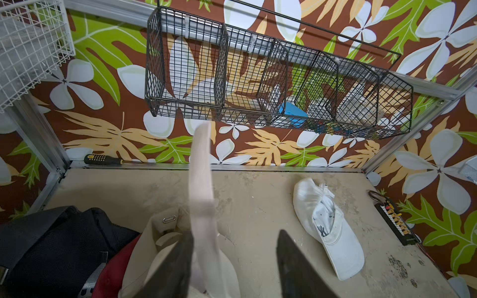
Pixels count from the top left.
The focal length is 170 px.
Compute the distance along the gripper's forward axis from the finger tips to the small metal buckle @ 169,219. 17.1 cm forward.
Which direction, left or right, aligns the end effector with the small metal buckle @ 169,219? I'm going with left.
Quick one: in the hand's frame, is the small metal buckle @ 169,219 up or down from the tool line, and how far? Move 18.2 cm down.
